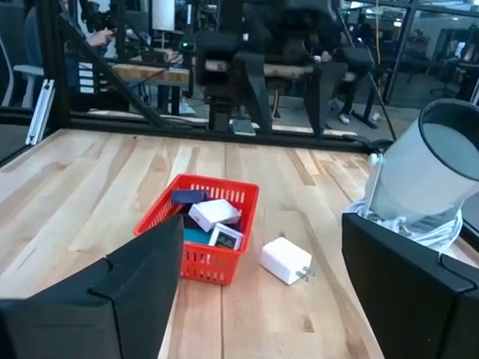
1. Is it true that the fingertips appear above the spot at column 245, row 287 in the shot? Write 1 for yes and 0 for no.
1
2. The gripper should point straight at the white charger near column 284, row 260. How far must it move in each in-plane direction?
39 millimetres right, 153 millimetres down
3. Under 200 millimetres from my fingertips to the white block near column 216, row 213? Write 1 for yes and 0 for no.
0
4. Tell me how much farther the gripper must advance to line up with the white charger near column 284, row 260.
201 millimetres
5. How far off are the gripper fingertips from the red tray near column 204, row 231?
288 millimetres
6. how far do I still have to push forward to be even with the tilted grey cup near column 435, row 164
222 millimetres
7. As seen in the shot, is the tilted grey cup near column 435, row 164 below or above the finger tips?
above
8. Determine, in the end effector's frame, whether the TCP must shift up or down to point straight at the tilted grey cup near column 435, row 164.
down
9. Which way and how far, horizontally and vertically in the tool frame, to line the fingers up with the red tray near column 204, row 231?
52 millimetres left, 143 millimetres down
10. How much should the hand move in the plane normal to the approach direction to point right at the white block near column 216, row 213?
38 millimetres left, 122 millimetres down
